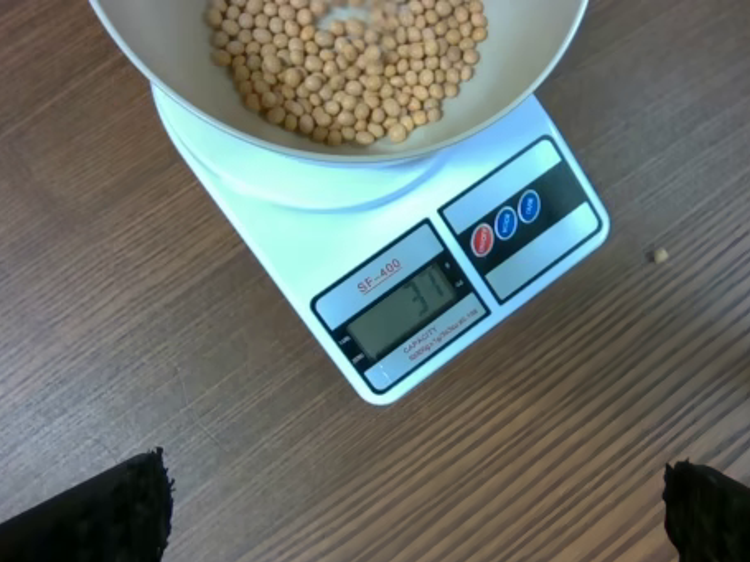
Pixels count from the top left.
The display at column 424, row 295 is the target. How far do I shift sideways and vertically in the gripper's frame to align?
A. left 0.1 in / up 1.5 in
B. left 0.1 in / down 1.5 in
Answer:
B.
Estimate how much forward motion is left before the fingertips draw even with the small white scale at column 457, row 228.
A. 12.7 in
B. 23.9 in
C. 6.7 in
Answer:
C.
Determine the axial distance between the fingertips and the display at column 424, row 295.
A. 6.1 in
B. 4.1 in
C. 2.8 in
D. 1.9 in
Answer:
A.
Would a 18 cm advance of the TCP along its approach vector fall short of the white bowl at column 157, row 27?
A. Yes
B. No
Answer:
B.
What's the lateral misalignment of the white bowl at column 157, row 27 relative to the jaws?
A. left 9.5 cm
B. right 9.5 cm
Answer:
A.
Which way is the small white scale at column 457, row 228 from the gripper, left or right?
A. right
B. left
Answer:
A.
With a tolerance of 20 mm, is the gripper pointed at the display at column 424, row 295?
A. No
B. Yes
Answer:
A.
